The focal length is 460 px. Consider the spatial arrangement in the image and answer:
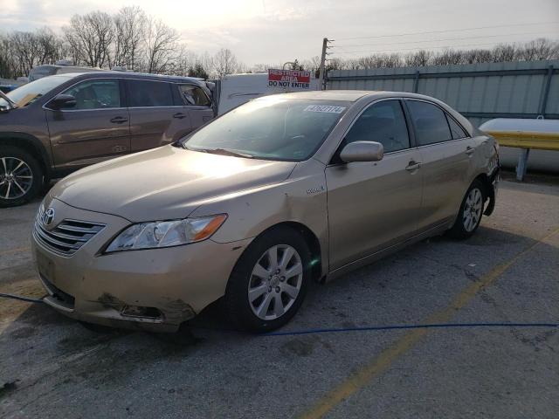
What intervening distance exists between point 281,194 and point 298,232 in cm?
33

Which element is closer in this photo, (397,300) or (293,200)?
(293,200)

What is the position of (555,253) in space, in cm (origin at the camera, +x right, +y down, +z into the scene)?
(296, 47, 487)

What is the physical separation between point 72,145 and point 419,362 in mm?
5722

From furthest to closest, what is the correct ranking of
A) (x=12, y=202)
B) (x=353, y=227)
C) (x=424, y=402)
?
(x=12, y=202) → (x=353, y=227) → (x=424, y=402)

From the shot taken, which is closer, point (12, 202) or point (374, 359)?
point (374, 359)

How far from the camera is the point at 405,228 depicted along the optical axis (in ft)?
13.3

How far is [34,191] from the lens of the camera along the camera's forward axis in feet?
21.1

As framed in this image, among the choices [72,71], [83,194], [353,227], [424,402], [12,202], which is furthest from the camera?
[72,71]

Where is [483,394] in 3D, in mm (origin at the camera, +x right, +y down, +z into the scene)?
(1103, 999, 2465)

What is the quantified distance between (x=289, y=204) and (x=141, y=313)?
3.68ft

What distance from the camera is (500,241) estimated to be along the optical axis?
527 centimetres

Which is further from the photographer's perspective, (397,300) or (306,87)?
(306,87)

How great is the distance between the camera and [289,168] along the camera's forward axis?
3166 mm

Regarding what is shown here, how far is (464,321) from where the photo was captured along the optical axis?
328 cm

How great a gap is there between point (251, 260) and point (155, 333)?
0.83 m

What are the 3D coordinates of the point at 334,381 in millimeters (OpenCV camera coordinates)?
(304, 960, 2537)

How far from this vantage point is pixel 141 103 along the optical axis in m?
7.37

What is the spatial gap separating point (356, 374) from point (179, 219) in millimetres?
1347

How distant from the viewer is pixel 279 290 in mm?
3018

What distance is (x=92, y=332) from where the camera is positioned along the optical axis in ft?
9.71

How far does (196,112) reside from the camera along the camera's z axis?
8055mm

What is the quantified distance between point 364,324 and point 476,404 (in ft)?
3.16
